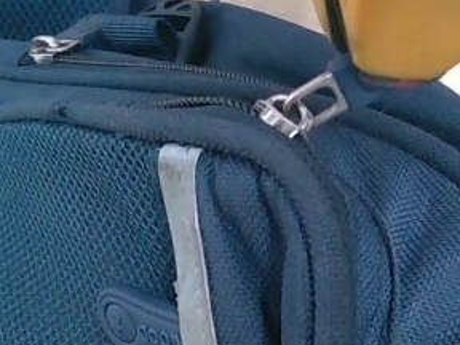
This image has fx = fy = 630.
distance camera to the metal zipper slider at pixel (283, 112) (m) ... 0.107
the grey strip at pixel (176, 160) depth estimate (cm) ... 11.2
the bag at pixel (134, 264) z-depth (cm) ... 12.3
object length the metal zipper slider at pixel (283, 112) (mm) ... 14
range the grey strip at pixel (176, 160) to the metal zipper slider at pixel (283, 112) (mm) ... 22
